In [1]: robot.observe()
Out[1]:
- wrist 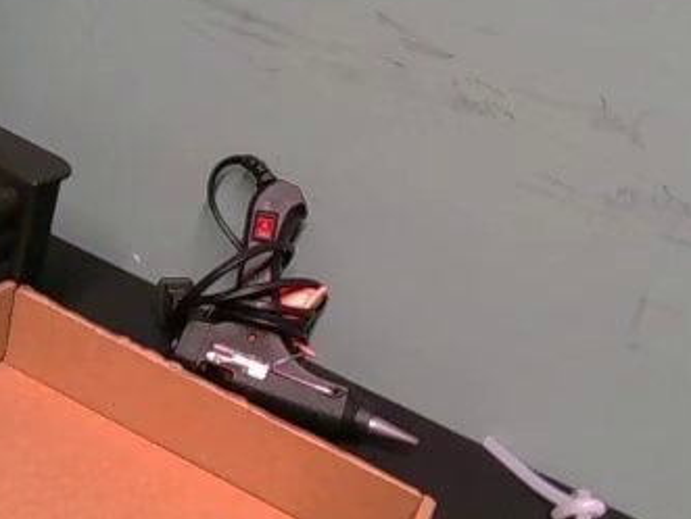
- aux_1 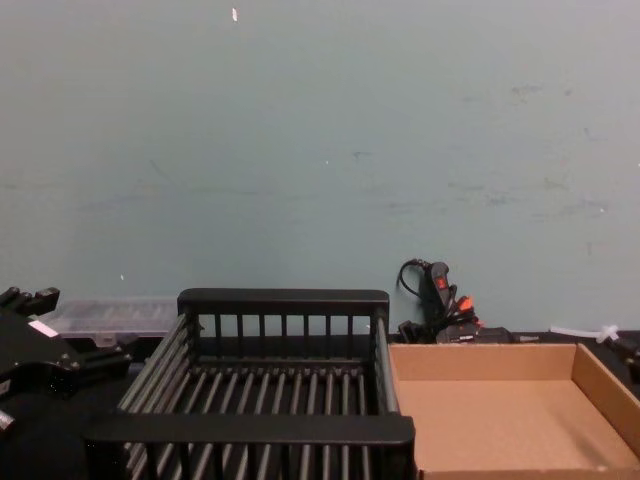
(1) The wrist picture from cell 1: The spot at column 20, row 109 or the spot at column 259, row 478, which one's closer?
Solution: The spot at column 259, row 478.
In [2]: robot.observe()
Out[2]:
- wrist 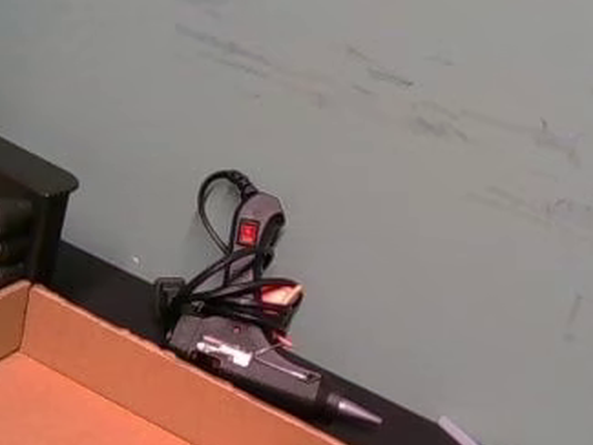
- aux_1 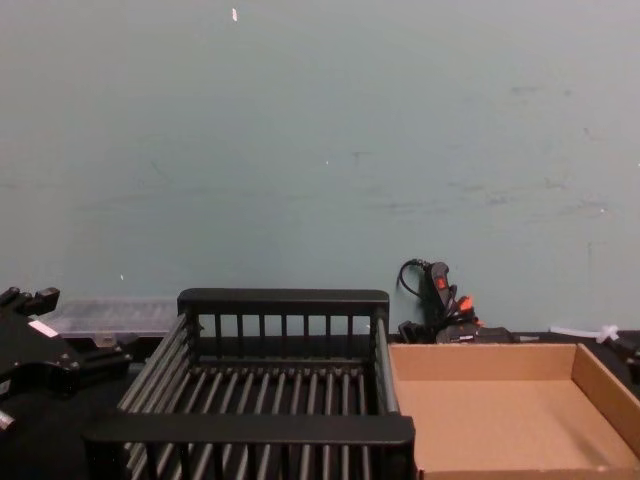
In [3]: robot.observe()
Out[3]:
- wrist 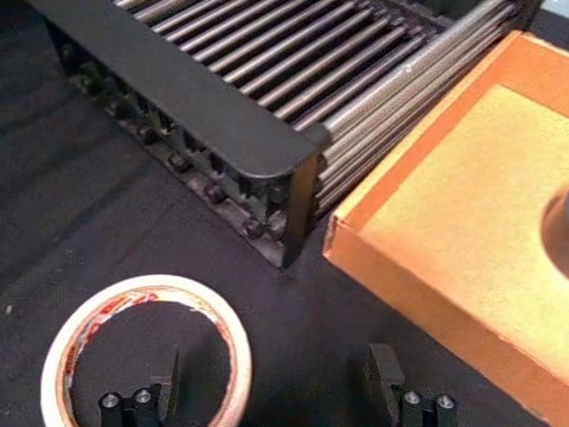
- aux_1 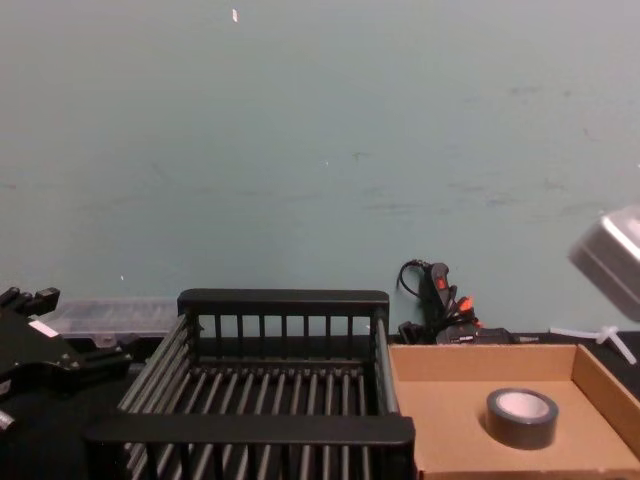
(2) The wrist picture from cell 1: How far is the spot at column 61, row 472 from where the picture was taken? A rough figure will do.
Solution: 13 inches.
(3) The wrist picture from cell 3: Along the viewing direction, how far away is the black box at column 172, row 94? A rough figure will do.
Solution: 8 inches.
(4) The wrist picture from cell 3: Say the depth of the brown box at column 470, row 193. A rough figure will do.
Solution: 11 inches.
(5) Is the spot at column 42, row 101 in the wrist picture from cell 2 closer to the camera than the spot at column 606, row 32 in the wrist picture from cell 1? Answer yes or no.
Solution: No.
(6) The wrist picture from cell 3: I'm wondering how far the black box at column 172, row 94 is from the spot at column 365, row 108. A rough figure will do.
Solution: 3 inches.
